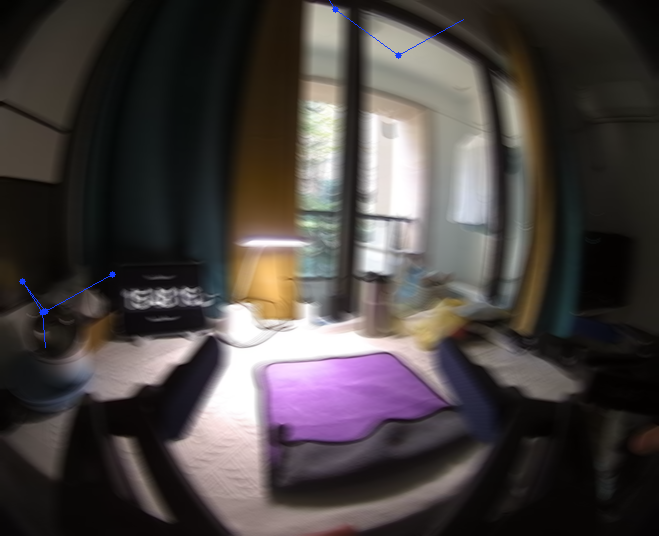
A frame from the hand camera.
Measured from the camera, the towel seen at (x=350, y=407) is 356 millimeters away.
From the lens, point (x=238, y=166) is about 558 millimeters away.
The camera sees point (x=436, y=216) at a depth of 2417 millimeters.
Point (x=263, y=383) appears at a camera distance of 405 millimeters.
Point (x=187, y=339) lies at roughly 528 millimeters from the camera.
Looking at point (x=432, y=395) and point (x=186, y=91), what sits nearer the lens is point (x=432, y=395).
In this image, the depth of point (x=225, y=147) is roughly 546 millimeters.
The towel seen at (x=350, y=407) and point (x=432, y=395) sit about 149 millimeters from each other.
